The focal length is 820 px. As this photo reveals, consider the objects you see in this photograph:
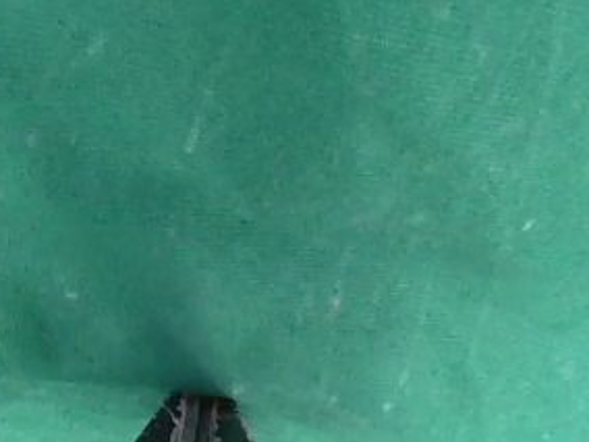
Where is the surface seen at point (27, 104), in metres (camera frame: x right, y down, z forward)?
(-0.034, -0.015, 0.105)

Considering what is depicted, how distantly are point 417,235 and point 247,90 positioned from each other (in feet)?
0.110

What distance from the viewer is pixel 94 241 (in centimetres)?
11.7

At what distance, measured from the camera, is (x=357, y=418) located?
0.137 m

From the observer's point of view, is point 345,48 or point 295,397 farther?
point 295,397

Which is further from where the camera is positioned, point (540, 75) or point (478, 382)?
point (478, 382)

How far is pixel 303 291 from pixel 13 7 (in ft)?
0.185

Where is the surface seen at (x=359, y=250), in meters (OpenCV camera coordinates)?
(0.009, 0.004, 0.121)

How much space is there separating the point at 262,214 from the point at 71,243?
0.028m

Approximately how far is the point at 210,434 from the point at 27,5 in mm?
61

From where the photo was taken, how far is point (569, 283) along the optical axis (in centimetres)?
12.8

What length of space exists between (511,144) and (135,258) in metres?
0.055

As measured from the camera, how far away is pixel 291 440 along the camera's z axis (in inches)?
5.43

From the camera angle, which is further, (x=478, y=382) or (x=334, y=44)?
(x=478, y=382)

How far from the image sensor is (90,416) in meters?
0.132

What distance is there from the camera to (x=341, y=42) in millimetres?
104

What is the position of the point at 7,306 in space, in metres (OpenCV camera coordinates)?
(-0.044, 0.013, 0.121)

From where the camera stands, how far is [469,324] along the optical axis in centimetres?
12.9

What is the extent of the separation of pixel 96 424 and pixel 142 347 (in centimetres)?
1.8

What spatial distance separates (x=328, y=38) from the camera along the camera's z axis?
0.103 m

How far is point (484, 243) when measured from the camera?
12.2 cm
